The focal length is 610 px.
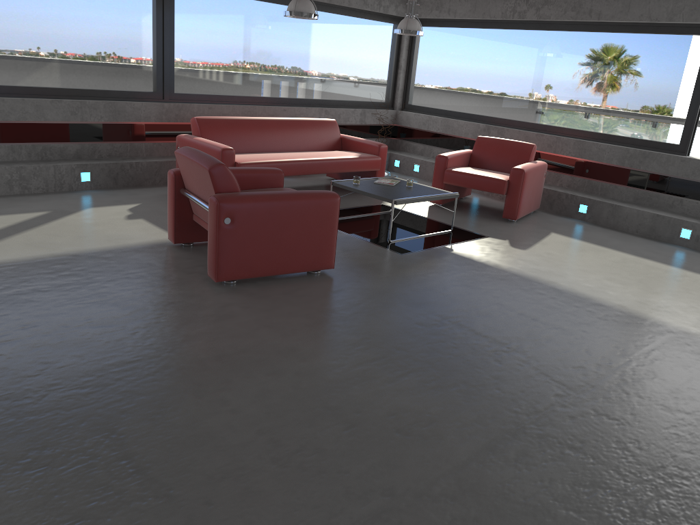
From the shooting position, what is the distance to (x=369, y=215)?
23.1ft

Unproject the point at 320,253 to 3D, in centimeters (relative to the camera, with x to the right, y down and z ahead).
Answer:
(-23, -7, 483)

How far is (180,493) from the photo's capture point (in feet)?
7.71

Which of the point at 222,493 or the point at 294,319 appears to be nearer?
the point at 222,493

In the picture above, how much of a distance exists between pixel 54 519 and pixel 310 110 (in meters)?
7.73

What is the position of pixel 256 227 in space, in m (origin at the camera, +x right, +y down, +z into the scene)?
(-0.68, -0.25, 4.44)

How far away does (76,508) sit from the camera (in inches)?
87.7

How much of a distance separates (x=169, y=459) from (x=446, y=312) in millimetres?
2399

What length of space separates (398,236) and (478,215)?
171cm

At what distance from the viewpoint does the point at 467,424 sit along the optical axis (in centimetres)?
301

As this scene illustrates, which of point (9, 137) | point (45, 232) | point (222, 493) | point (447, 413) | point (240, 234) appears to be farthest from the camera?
point (9, 137)

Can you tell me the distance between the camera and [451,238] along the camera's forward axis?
21.0 feet

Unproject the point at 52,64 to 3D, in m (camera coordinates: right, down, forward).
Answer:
(-3.31, -2.20, 6.75)

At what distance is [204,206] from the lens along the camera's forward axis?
4.62m

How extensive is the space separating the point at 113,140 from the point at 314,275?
3854 mm

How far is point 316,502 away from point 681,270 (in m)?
5.10

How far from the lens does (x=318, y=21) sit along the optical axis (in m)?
8.98

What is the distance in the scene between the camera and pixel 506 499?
8.20 feet

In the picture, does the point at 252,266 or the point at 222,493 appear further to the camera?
the point at 252,266

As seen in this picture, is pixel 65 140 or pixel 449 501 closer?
pixel 449 501

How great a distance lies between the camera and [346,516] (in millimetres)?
2319

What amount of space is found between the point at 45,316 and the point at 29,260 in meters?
1.10

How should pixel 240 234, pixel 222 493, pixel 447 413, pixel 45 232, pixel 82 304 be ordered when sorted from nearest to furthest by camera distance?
pixel 222 493 < pixel 447 413 < pixel 82 304 < pixel 240 234 < pixel 45 232
